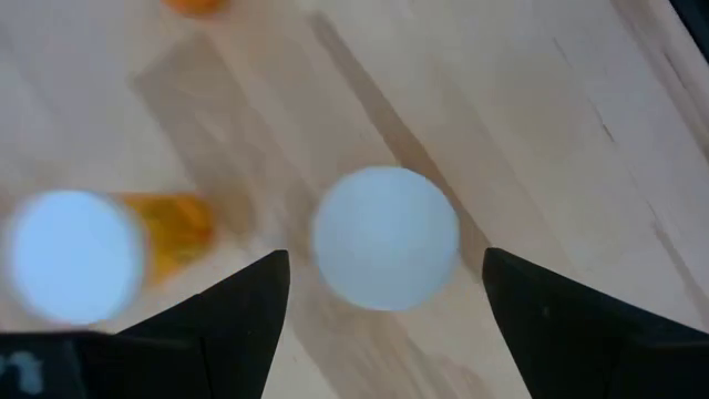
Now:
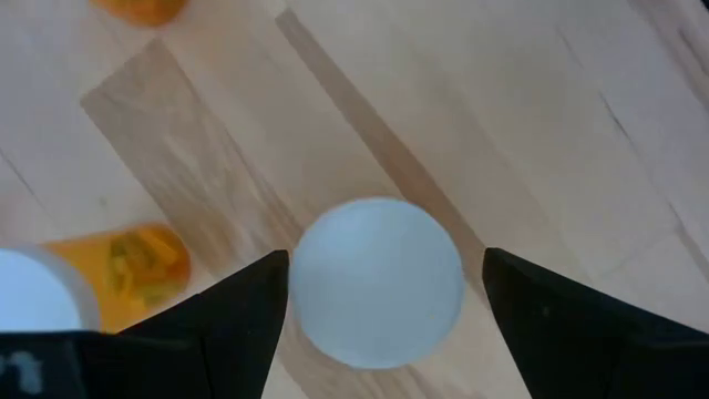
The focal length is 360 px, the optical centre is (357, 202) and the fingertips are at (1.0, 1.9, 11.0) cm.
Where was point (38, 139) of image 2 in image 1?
[88, 110]
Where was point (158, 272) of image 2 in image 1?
[190, 234]
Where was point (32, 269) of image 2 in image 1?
[97, 214]
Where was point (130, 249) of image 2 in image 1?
[165, 214]
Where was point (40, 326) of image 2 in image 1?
[94, 278]
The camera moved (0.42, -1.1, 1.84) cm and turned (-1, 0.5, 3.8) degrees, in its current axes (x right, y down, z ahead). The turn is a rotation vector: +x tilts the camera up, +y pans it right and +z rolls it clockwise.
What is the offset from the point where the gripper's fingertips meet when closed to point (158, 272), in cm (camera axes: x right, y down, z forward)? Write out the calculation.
In image 1: (190, 234)
Lens distortion: small
Without the rotation = (190, 234) rotated by (1, -0.5, -3.8) degrees = (189, 239)
Disparity in y = 239 - 272 = -33 px
Pixels from centre = 239 - 202 = 37 px
Depth = (focal length · move down - pixels from centre · move ahead) / disparity = (360 · (-1.1) - 37 · 1.84) / (-33) = (-396 - 68.08) / (-33) = -464.08 / (-33) = 14.1 cm
Right of the camera = (x - centre x) · depth / focal length = (158 - 357) · 14.1 / 360 = -7.8 cm
Down from the camera = (y - centre y) · depth / focal length = (272 - 202) · 14.1 / 360 = 2.7 cm
Offset = (right, down, depth) - fingertips = (-7.8, 2.7, 14.1) - (1.0, 1.9, 11.0) = (-8.8, 0.8, 3.1) cm
Between the fingers? no
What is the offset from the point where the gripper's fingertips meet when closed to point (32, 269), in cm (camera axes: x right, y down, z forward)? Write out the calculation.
In image 1: (97, 214)
Lens distortion: small
Without the rotation = (97, 214) rotated by (1, -0.5, -3.8) degrees = (94, 225)
Disparity in x = 94 - 32 = 62 px
Pixels from centre = 94 - 357 = -263 px
Depth = (focal length · move right - pixels from centre · move ahead) / disparity = (360 · 0.42 - (-263) · 1.84) / 62 = (151.2 - (-483.92)) / 62 = 635.12 / 62 = 10.2 cm
Right of the camera = (x - centre x) · depth / focal length = (32 - 357) · 10.2 / 360 = -9.2 cm
Down from the camera = (y - centre y) · depth / focal length = (269 - 202) · 10.2 / 360 = 1.9 cm
Offset = (right, down, depth) - fingertips = (-9.2, 1.9, 10.2) - (1.0, 1.9, 11.0) = (-10.2, 0.0, -0.8) cm
Between the fingers? no
